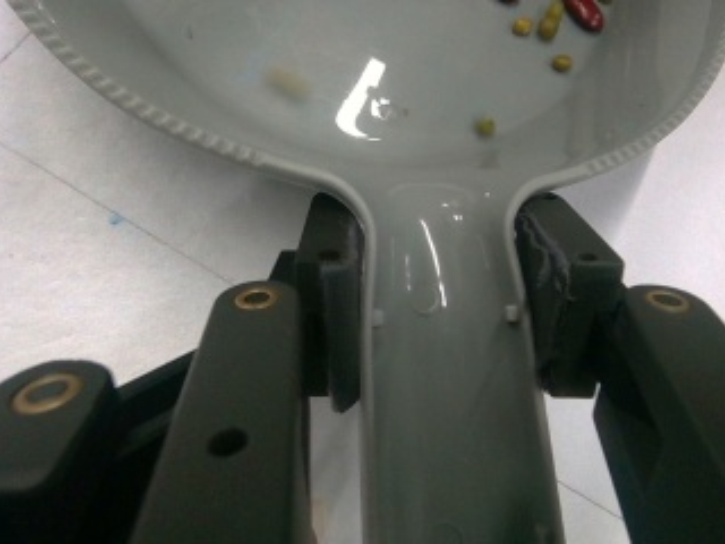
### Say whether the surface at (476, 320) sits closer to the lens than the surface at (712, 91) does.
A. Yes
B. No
A.

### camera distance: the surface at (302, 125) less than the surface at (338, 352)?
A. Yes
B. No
B.

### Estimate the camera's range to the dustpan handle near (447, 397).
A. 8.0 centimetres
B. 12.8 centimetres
A.

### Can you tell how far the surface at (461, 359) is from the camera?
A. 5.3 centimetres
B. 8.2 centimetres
B.

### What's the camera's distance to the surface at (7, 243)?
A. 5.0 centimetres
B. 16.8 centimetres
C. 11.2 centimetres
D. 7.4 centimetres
C.

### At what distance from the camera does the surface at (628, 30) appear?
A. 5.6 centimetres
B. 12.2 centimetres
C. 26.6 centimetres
B.

